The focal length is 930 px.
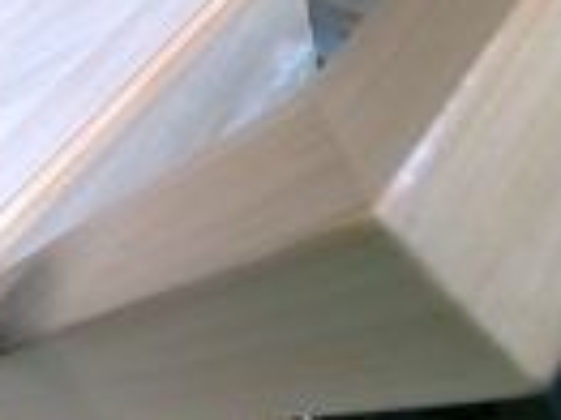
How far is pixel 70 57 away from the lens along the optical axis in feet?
1.429

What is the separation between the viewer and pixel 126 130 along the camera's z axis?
11.74 inches

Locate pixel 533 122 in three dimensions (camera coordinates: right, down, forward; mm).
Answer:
(15, -5, 61)

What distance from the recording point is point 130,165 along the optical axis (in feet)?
0.981

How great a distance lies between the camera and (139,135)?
0.301 metres

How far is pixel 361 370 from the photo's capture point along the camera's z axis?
6.6cm

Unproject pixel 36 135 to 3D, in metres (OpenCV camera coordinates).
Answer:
(-0.108, -0.033, 0.403)

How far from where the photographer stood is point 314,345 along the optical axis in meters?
0.066

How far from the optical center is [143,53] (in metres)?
0.440

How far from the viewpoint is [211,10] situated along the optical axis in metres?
0.335
